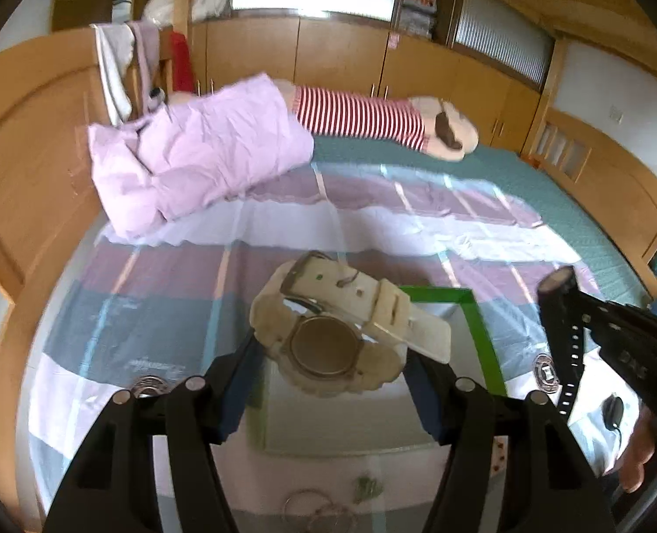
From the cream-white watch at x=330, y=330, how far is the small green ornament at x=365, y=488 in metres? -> 0.267 meters
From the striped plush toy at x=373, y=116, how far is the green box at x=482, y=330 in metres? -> 0.886 meters
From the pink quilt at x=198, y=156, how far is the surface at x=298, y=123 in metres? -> 0.294 meters
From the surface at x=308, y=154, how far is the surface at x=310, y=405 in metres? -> 0.603 meters
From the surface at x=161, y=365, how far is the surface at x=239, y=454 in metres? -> 0.157 meters
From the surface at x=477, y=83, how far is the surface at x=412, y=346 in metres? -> 1.537 meters
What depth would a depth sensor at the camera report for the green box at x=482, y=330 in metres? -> 0.314 meters
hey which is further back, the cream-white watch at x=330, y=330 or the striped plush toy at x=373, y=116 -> the striped plush toy
